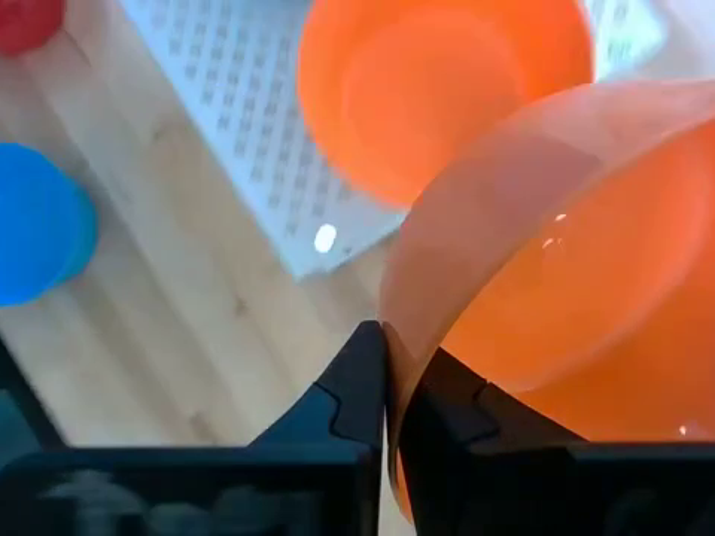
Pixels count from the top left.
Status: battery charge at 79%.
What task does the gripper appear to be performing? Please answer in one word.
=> Grasping
What's the distance between the orange bowl seen at [575, 283] and the spot seen at [8, 221]? Tell me briefly.
=> ~42.5 cm
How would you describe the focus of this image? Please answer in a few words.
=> Somewhat blurry, especially the background
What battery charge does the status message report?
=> 79%
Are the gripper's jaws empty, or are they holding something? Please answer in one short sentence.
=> The jaws are holding something by its rim.
